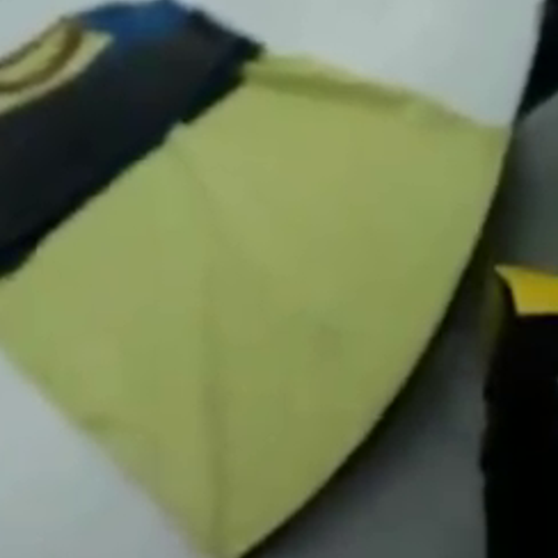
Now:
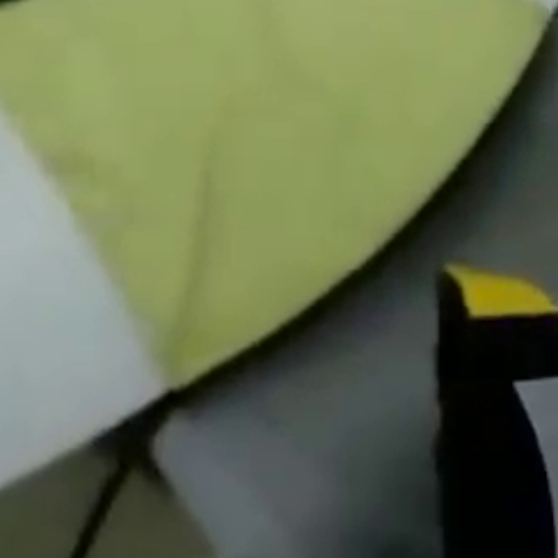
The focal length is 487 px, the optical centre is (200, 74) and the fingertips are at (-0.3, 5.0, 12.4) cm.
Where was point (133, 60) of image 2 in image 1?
[124, 316]
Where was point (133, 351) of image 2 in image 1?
[177, 546]
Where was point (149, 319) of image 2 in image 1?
[185, 514]
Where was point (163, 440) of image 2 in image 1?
out of view
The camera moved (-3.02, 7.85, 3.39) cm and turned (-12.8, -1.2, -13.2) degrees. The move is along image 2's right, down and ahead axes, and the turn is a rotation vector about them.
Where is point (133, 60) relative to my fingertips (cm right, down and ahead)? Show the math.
In image 1: (124, 316)
Lens distortion: too large to triangulate
Estimated depth ≈ 26.1 cm
Right of the camera = (x − centre x) × depth / focal length = (133 − 200) × 26.1 / 487 = -3.6 cm
Down from the camera = (y − centre y) × depth / focal length = (60 − 74) × 26.1 / 487 = -0.8 cm
From the fingertips = (right, down, depth) − fingertips = (-3.6, -0.8, 26.1) − (-0.3, 5.0, 12.4) = (-3.3, -5.8, 13.7) cm
Is that point where the fingertips would close? no
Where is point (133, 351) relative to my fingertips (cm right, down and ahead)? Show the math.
In image 1: (177, 546)
Lens distortion: too large to triangulate
Estimated depth ≈ 17.5 cm
Right of the camera ≈ -2.7 cm
Down from the camera ≈ 11.3 cm
From the fingertips = (right, down, depth) − fingertips = (-2.7, 11.3, 17.5) − (-0.3, 5.0, 12.4) = (-2.4, 6.3, 5.1) cm
Is that point where the fingertips would close? no
